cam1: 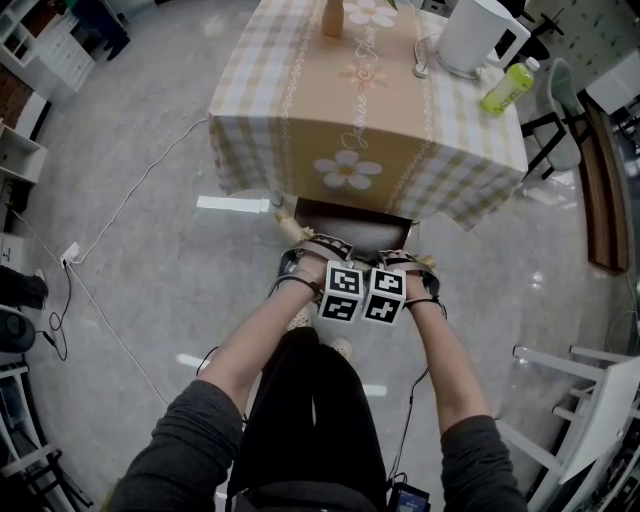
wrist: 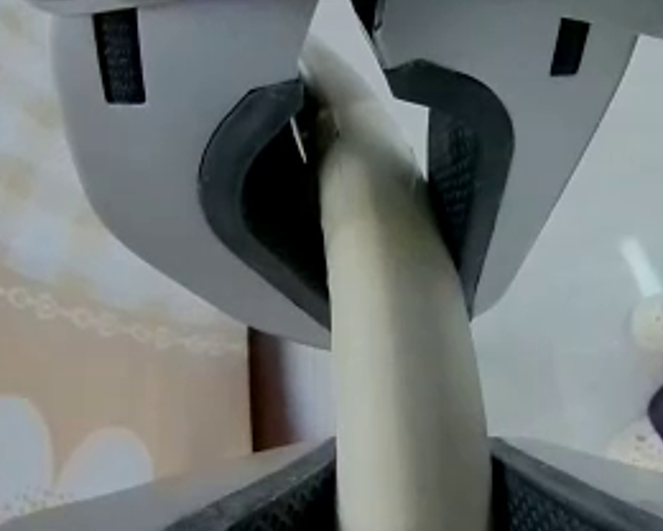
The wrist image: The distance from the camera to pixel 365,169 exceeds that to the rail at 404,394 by 2 centimeters.
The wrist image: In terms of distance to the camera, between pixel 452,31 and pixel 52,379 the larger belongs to pixel 52,379.
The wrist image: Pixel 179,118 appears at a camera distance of 9 centimeters.
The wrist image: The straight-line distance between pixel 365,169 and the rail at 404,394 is 5 centimeters.
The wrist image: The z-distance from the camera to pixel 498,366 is 67 centimeters.
